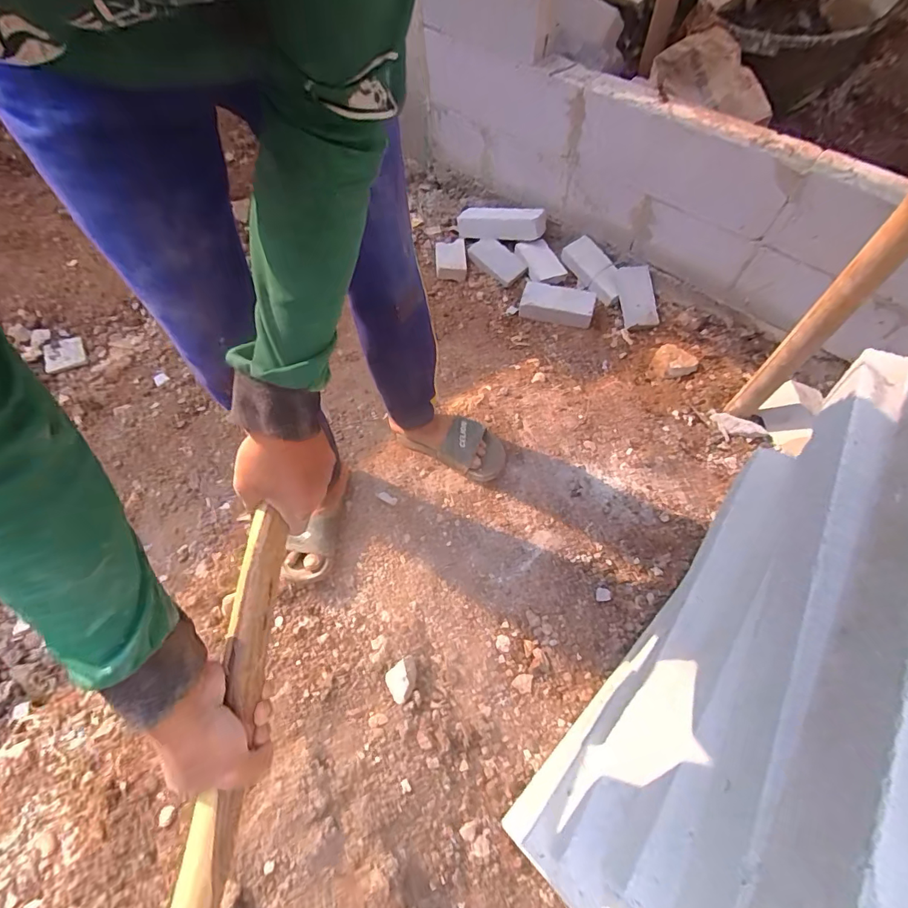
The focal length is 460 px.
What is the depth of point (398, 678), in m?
0.754
